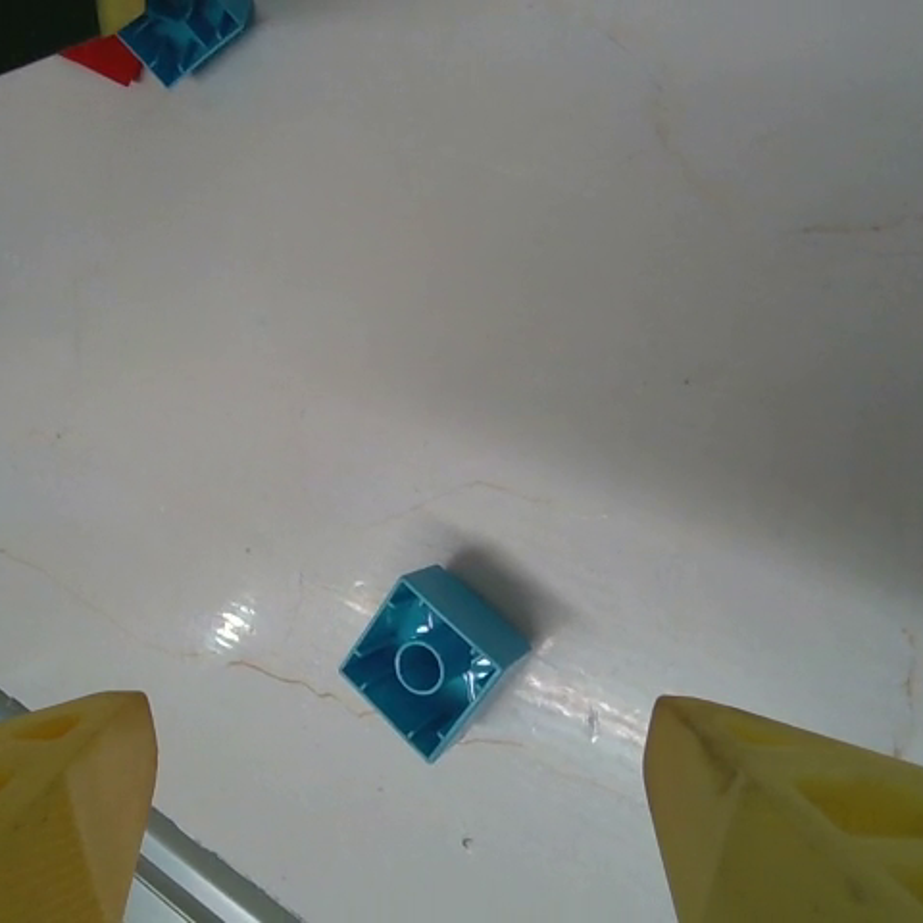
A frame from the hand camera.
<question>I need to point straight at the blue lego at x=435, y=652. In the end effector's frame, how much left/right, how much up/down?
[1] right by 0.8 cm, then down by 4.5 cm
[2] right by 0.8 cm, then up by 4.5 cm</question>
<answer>1</answer>
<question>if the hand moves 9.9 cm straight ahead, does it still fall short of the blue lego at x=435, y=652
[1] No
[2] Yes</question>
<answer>1</answer>
